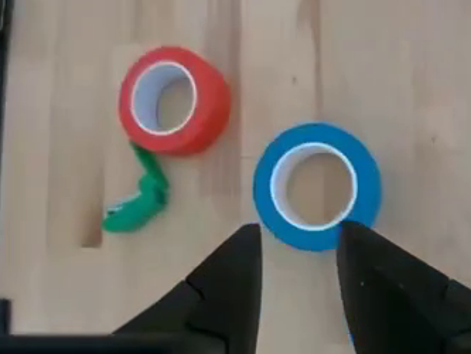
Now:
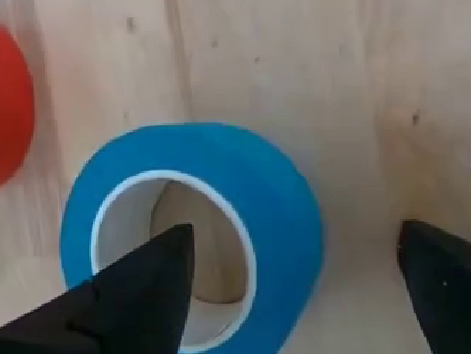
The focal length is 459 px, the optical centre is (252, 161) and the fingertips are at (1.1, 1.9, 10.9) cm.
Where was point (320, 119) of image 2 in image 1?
[387, 135]
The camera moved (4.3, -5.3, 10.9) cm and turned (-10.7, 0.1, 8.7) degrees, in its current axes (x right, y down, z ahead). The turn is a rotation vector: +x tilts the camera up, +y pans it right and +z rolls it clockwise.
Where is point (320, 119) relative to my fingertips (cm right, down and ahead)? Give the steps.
Same point in image 1: (387, 135)
Lens distortion: small
Without the rotation = (387, 135) rotated by (10.7, -0.1, -8.7) degrees = (378, 26)
Shift in y = 26 − 119 = -93 px
Pixels from centre = 26 − 161 = -135 px
Depth = (focal length × move down − pixels from centre × move ahead) ÷ shift = (459 × (-5.3) − (-135) × 10.9) ÷ (-93) = (-2432.7 − (-1471.5)) ÷ (-93) = -961.2 ÷ (-93) = 10.3 cm
Right of the camera = (x − centre x) × depth ÷ focal length = (320 − 252) × 10.3 ÷ 459 = 1.5 cm
Down from the camera = (y − centre y) × depth ÷ focal length = (119 − 161) × 10.3 ÷ 459 = -0.9 cm
Offset = (right, down, depth) − fingertips = (1.5, -0.9, 10.3) − (1.1, 1.9, 10.9) = (0.4, -2.8, -0.6) cm
If I closed now, would that point be between the fingertips? no
